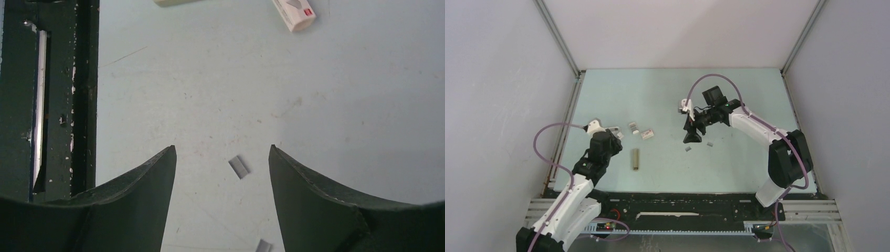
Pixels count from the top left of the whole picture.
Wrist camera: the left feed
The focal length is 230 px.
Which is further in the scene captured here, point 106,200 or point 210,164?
point 210,164

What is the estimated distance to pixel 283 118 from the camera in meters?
0.273

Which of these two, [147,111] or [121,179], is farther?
[147,111]

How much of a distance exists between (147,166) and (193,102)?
191 millimetres

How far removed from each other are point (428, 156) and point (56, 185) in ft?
1.513

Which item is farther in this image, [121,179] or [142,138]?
[142,138]

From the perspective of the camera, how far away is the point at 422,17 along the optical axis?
0.852ft

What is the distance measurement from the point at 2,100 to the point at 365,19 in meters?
0.503

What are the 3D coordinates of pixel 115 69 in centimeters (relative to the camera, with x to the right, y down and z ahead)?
(-15.0, -7.7, 31.0)

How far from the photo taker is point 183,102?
0.292 metres

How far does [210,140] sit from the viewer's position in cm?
28.3

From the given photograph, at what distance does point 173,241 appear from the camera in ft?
0.917

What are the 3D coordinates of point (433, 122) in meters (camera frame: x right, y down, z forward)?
(0.233, -0.004, 0.250)

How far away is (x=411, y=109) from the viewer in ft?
0.833

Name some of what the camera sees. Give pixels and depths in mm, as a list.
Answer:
- staples (239, 167): 275 mm

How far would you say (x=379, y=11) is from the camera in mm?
267

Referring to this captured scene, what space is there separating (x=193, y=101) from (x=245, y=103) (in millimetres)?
66

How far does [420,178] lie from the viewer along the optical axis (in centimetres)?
24.7
